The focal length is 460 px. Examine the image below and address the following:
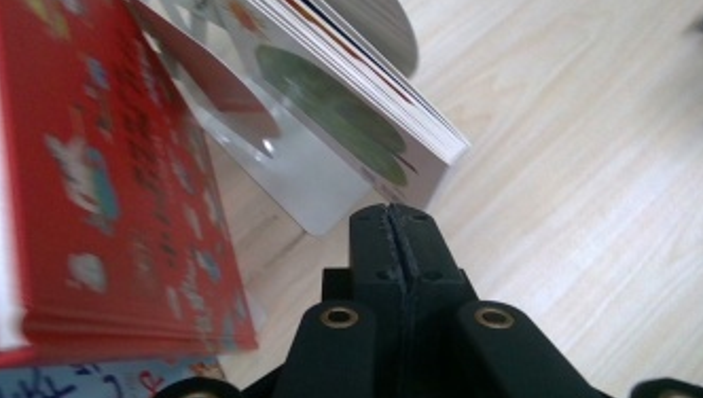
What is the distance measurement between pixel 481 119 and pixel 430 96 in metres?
0.044

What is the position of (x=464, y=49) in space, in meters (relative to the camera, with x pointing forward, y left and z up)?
(0.380, -0.093, 0.122)

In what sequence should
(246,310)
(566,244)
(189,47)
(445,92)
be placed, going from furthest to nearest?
(445,92), (566,244), (246,310), (189,47)

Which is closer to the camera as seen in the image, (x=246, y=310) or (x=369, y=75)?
(x=369, y=75)

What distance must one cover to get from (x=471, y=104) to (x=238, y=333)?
9.59 inches

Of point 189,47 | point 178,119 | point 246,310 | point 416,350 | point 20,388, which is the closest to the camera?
point 416,350

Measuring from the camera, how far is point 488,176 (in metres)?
0.348

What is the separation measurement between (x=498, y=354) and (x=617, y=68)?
38.7cm

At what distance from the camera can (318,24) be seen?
0.237 metres

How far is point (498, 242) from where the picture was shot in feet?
1.097

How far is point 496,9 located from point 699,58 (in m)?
0.167

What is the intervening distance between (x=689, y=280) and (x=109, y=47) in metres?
0.384

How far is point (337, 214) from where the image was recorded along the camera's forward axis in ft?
1.117

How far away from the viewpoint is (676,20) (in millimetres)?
385

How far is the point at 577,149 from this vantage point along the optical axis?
0.354m

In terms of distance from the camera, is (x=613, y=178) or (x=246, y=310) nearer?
(x=246, y=310)

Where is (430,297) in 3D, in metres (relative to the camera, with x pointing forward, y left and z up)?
(0.081, -0.014, -0.017)

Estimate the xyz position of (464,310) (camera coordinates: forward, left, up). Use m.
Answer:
(0.075, -0.019, -0.018)

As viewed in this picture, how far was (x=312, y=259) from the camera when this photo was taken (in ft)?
1.090

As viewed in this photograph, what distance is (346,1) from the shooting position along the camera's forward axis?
0.228 metres

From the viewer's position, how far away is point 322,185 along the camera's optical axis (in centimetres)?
34.7

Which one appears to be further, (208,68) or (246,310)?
(246,310)

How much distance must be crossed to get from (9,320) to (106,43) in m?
0.135
